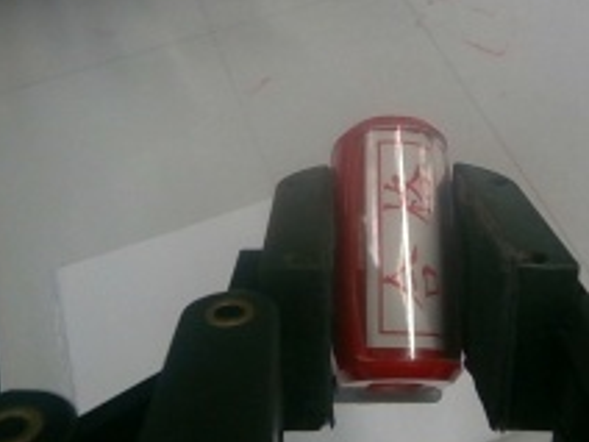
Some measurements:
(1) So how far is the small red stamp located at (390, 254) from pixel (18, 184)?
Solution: The vector from the small red stamp located at (390, 254) to pixel (18, 184) has a length of 19.6 cm.
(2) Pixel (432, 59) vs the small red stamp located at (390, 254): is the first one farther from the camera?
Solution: yes
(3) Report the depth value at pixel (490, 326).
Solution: The z-distance from the camera to pixel (490, 326) is 8.0 cm.
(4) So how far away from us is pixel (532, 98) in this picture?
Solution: In camera coordinates, pixel (532, 98) has a depth of 24.4 cm.
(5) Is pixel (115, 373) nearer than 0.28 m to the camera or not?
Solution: yes
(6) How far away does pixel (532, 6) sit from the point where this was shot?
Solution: From the lens, pixel (532, 6) is about 27.0 cm away.
